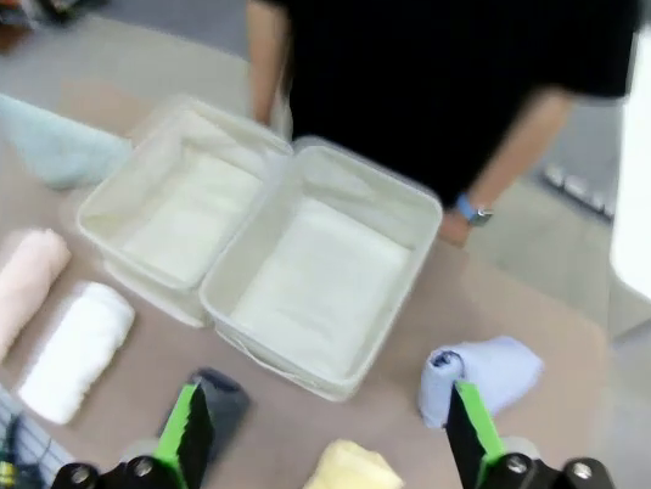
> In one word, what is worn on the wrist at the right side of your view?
Watch
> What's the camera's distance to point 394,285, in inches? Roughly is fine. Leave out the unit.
24
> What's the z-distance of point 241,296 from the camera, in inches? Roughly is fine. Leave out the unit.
24
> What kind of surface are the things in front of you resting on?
A brown tabletop
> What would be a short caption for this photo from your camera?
Empty containers among rolled cloths
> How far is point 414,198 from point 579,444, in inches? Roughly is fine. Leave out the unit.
16
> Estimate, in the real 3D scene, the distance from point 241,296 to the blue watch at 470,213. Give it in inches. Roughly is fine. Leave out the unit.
15
